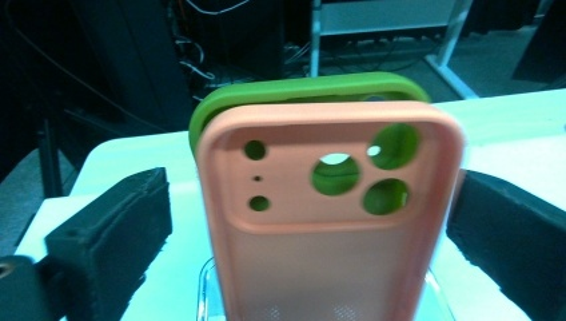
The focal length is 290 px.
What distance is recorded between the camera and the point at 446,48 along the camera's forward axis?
1.559m

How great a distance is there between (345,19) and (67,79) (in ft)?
4.002

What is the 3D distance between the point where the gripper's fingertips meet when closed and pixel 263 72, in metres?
1.348

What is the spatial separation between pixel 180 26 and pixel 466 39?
1.801 metres

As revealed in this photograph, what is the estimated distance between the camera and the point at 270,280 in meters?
0.098

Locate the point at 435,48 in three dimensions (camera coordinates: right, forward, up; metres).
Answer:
(0.957, 1.803, 0.701)

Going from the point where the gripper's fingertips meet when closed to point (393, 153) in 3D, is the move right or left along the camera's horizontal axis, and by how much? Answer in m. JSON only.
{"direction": "right", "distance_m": 0.022}

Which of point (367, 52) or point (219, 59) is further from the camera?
point (367, 52)

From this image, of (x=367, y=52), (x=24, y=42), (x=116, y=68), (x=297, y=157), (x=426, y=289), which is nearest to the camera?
(x=297, y=157)

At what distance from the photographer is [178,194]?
0.830ft

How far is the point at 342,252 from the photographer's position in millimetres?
92

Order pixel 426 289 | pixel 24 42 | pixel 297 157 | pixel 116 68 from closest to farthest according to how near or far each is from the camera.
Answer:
pixel 297 157, pixel 426 289, pixel 24 42, pixel 116 68

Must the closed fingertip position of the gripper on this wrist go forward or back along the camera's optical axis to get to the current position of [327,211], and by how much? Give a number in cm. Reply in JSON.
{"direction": "back", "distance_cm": 2.8}

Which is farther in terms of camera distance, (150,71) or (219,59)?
(219,59)

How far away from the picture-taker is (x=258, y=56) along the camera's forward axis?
4.357 ft

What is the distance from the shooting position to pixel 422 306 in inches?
7.16

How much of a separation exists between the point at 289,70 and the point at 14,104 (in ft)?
4.050

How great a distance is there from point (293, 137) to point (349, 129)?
0.047 feet

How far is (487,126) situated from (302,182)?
0.339 meters

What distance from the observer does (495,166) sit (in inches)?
10.19

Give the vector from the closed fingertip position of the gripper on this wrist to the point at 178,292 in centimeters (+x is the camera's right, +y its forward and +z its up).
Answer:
(-8.2, 8.6, -8.3)

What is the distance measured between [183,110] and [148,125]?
15.9 centimetres

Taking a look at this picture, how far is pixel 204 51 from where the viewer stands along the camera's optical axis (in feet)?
4.566

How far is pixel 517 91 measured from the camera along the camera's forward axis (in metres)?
1.498

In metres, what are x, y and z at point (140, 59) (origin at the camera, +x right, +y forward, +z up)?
(-0.497, 1.007, 0.354)

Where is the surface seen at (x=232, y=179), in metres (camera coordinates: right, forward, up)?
(-0.014, 0.079, -0.005)

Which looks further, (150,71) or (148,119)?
(148,119)
